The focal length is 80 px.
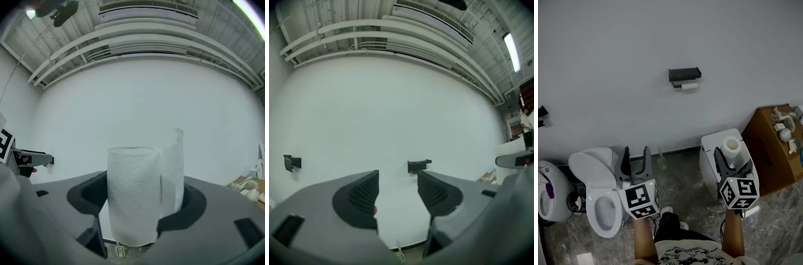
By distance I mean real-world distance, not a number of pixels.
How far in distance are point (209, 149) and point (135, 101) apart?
872 mm

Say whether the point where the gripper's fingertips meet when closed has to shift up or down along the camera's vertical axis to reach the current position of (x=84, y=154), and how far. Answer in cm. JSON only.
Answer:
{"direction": "down", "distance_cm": 15.8}

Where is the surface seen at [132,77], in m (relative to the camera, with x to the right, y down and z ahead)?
(-0.004, -0.660, 0.825)

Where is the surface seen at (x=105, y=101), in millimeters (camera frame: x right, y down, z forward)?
(-291, -327, 784)

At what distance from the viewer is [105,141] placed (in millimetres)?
684

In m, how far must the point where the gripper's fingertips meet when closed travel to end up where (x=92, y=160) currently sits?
0.70

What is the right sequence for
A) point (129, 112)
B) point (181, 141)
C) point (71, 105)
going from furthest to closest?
point (71, 105) → point (129, 112) → point (181, 141)

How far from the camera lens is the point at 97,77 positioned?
2.977ft

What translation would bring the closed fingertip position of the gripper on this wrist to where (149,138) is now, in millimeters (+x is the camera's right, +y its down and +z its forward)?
(145, -3, 536)

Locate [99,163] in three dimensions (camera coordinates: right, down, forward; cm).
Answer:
(-29.6, 27.4, 65.0)

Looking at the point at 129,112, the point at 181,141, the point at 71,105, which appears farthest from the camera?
the point at 71,105

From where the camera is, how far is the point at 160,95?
0.72 m

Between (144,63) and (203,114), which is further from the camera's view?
(144,63)

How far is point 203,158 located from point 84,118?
4.109 ft

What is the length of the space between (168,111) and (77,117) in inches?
38.59

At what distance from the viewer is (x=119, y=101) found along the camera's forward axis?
2.496ft

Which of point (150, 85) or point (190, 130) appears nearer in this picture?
point (190, 130)

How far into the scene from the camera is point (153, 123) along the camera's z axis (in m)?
0.67

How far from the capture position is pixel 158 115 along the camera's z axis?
2.229 feet

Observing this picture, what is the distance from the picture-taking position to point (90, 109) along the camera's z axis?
78.8 centimetres

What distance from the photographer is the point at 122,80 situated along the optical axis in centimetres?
82.9

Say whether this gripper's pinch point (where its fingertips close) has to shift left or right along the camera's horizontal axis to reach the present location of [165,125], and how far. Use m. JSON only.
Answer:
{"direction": "right", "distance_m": 0.294}

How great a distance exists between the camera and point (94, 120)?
2.456ft

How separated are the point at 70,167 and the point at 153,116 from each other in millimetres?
994

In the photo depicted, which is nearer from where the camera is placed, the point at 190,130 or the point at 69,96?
the point at 190,130

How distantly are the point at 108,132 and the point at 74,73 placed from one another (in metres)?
1.37

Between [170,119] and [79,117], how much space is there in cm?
95.1
